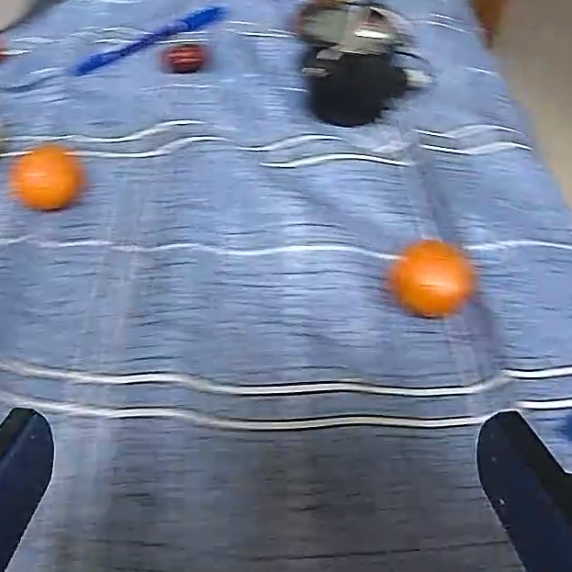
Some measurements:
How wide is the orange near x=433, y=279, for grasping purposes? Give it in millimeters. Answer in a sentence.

The true width of the orange near x=433, y=279 is 33 mm.

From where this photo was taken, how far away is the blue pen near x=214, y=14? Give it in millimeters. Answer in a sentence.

The z-distance from the camera to the blue pen near x=214, y=14 is 429 mm.

